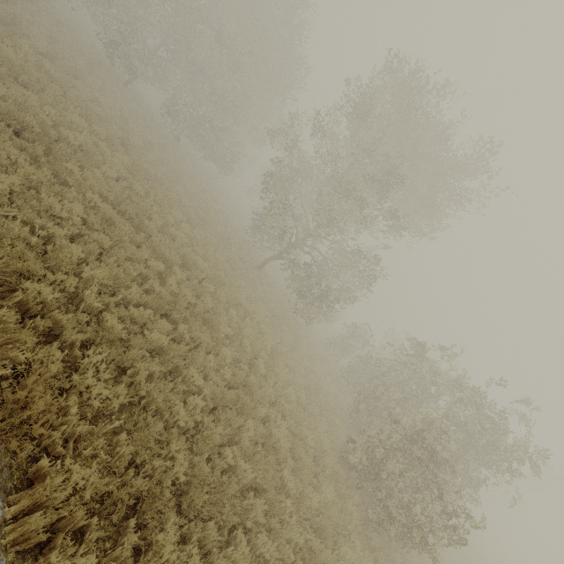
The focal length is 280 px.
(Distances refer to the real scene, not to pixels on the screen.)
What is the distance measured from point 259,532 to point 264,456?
1.94 meters

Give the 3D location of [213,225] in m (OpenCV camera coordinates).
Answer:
(-4.60, -3.83, 19.00)

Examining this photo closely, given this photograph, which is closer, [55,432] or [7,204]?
[55,432]

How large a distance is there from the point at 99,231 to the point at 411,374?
1619 cm

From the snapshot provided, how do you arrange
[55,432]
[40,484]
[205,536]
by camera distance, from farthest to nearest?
[205,536] → [55,432] → [40,484]

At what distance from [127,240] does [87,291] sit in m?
3.22

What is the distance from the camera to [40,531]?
2963 millimetres

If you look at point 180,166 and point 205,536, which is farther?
point 180,166

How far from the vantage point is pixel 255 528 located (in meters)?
5.28

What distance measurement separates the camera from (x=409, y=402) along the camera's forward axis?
14875 mm

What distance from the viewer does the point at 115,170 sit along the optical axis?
1134 cm

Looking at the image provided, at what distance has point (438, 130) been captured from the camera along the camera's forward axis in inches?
662

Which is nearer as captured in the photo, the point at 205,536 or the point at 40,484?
the point at 40,484

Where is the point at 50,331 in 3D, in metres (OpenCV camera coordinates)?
(-4.00, 0.86, 4.88)

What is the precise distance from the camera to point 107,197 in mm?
9375

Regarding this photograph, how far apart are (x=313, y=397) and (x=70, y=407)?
10.3 m

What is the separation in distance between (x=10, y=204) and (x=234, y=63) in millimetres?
23293

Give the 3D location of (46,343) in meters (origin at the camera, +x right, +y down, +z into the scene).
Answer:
(-3.92, 1.02, 4.68)

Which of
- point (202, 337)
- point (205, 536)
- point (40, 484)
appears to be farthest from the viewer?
point (202, 337)

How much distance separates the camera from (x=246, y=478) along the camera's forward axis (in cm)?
614

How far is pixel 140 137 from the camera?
17.8m

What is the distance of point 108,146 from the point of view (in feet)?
40.9
